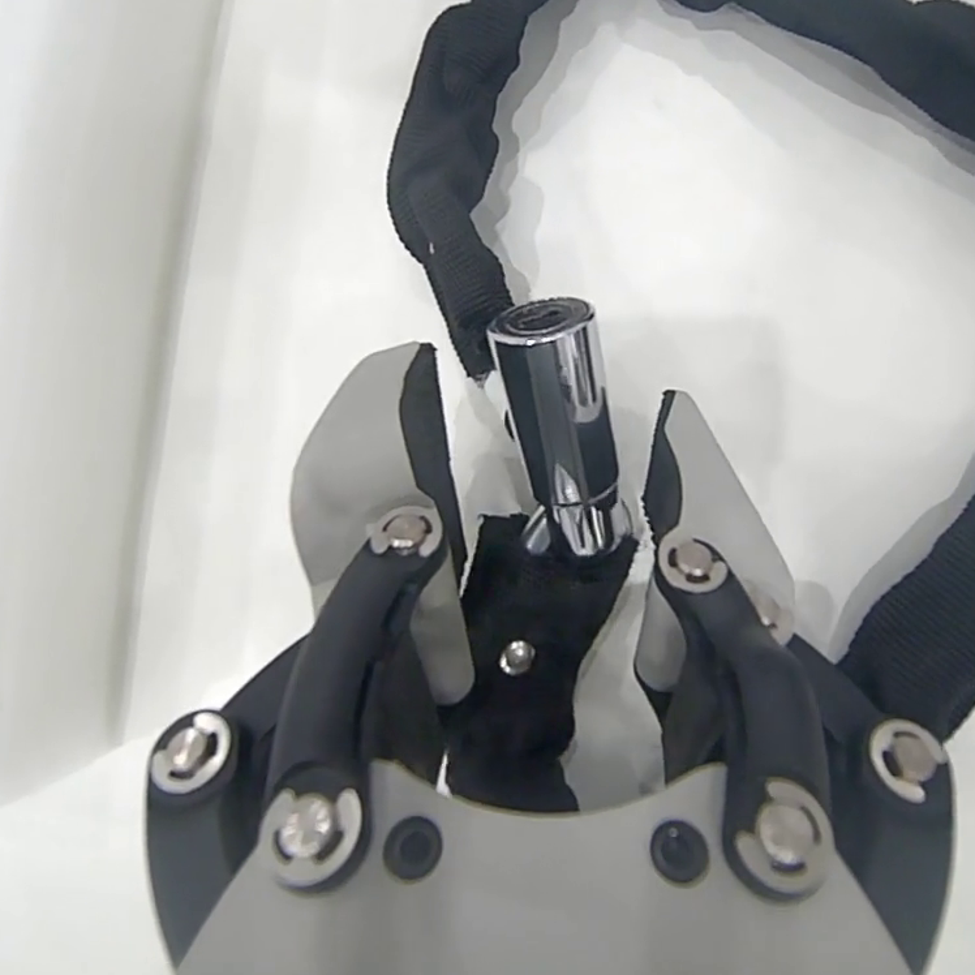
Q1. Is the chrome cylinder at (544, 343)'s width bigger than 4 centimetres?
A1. Nope

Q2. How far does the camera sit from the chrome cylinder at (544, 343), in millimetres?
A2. Depth: 103 millimetres.

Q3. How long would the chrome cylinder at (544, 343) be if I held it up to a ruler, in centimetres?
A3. Estimated 4.8 centimetres.

